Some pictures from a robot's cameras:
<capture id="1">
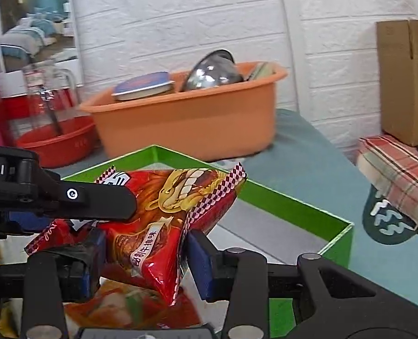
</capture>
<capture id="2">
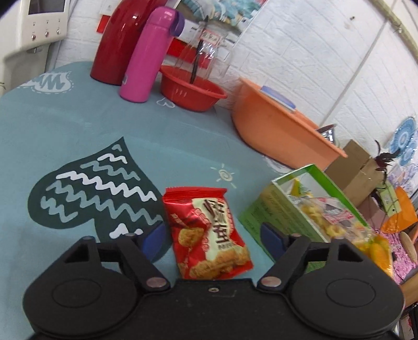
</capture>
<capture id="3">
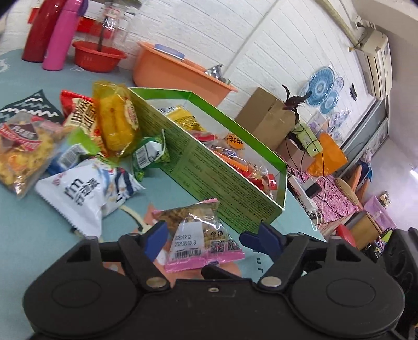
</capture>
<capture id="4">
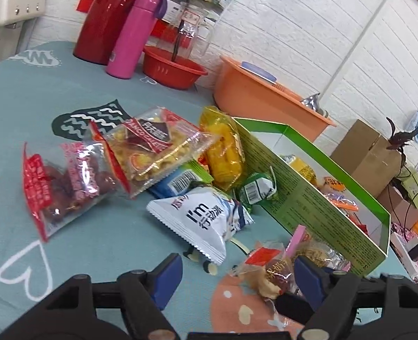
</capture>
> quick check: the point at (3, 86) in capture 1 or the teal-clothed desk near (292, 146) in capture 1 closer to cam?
teal-clothed desk near (292, 146) in capture 1
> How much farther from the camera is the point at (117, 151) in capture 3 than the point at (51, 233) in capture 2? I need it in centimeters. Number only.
10.2
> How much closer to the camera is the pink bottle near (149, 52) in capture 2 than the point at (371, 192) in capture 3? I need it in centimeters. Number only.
230.1
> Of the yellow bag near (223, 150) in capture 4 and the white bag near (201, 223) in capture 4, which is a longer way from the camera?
yellow bag
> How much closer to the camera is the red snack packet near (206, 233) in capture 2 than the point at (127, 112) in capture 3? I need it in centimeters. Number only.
6.2
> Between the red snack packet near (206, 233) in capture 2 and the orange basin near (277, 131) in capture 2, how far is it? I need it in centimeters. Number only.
30.7
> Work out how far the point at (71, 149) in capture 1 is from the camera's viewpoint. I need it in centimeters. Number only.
60.5
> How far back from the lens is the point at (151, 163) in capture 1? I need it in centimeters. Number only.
42.1
